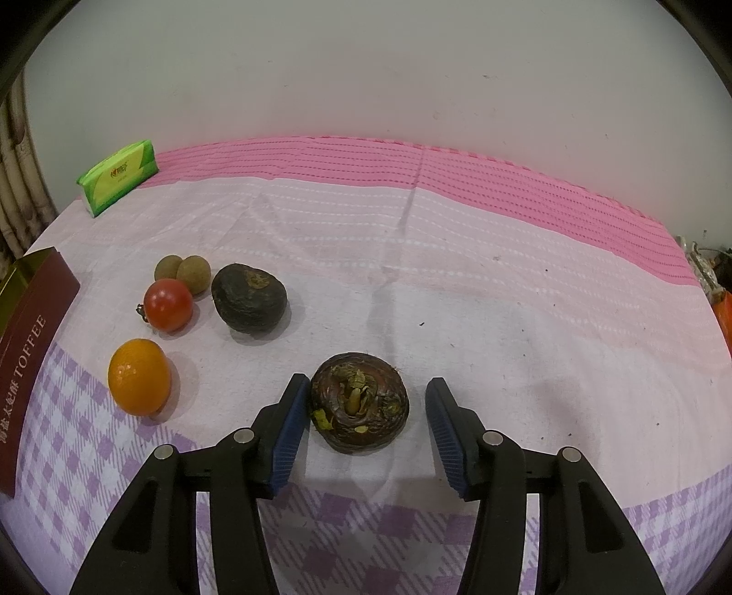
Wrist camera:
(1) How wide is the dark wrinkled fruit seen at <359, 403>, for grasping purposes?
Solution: approximately 38 mm
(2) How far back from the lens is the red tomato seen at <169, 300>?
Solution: approximately 127 mm
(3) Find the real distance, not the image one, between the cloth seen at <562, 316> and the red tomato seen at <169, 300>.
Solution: approximately 241 mm
